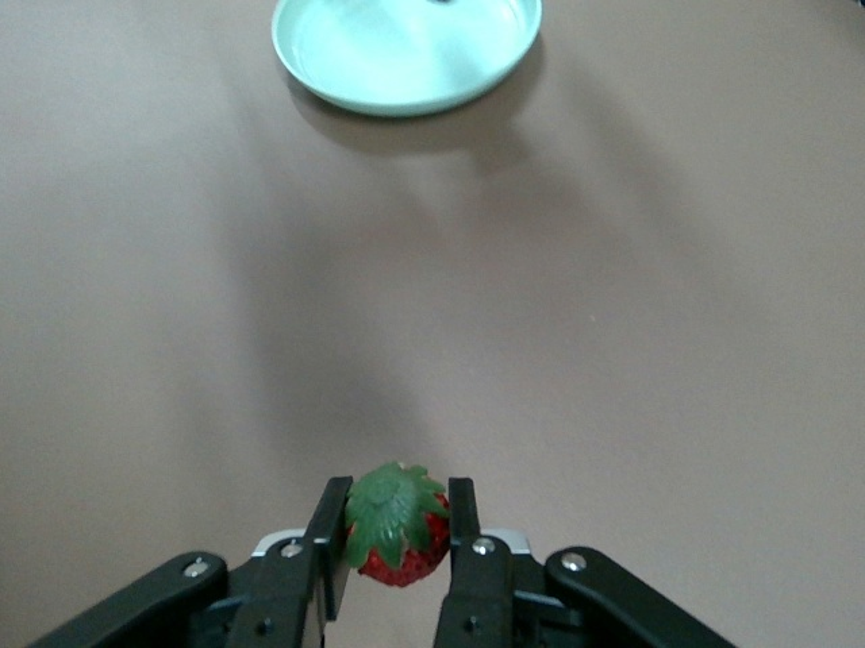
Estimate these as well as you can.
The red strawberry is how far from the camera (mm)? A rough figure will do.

roughly 128 millimetres

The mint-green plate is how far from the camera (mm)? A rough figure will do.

roughly 384 millimetres

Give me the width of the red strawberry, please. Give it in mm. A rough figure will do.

roughly 27 millimetres

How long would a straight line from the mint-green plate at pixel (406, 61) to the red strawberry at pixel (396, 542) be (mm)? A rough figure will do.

roughly 357 millimetres

